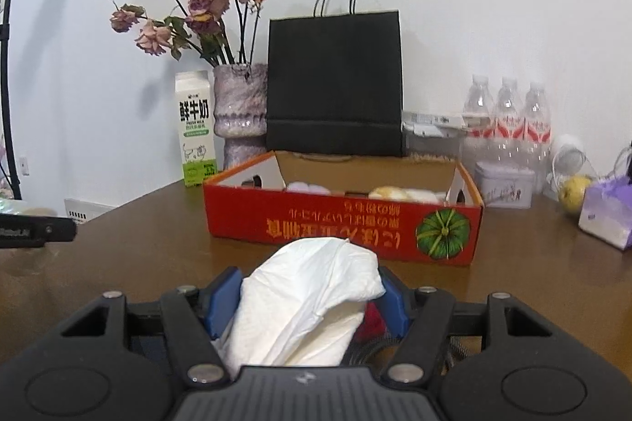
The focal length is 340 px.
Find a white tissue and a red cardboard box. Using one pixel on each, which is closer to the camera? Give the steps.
White tissue: pixel (300, 312), depth ~ 10.6 cm
Red cardboard box: pixel (411, 231), depth ~ 34.1 cm
Comparison: 10.6 < 34.1
Closer to the camera: white tissue
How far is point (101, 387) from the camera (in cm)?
4.5
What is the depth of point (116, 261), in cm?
35.8
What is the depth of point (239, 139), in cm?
66.5
